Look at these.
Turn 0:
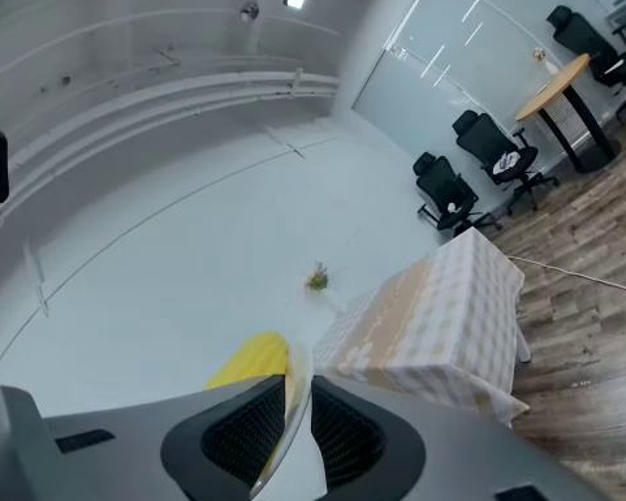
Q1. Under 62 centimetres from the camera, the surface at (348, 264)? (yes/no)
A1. no

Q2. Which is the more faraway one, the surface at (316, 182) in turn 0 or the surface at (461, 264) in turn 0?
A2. the surface at (316, 182) in turn 0

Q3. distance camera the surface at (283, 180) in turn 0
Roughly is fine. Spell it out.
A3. one hundred seventy-two centimetres

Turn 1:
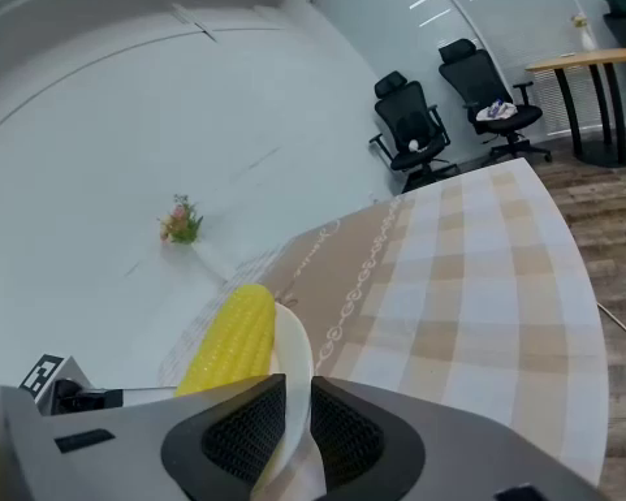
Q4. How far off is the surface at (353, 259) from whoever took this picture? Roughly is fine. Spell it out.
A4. twenty-eight centimetres

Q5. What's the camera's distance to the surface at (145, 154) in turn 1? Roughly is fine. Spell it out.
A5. sixty-three centimetres

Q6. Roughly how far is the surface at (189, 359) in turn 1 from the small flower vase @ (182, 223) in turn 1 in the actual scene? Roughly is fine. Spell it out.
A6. forty-five centimetres

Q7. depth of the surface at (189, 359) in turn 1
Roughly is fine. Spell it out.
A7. thirty-eight centimetres

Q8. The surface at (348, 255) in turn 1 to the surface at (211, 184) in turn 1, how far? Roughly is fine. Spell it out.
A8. seventy-seven centimetres

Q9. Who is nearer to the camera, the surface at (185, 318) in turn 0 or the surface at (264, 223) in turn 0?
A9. the surface at (185, 318) in turn 0

